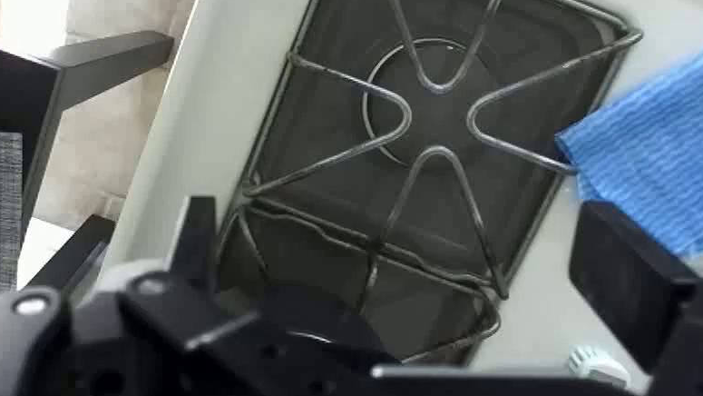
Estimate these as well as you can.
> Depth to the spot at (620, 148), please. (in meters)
~0.498 m
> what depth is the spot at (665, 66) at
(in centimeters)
~49.2 cm
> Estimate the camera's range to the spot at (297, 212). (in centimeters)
~49.6 cm
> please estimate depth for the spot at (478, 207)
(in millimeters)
~523 mm
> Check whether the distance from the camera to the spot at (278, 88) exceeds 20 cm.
yes
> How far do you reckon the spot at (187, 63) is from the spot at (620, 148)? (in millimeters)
~312 mm
